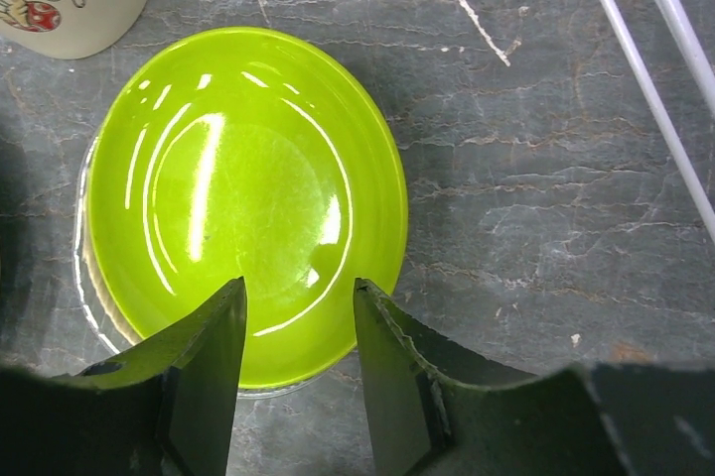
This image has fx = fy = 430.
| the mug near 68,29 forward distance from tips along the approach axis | 12.2 cm |
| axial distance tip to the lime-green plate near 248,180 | 6.2 cm |
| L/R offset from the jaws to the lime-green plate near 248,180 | Left by 2.3 cm |
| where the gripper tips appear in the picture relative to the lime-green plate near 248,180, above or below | Below |
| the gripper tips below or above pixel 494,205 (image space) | Below |
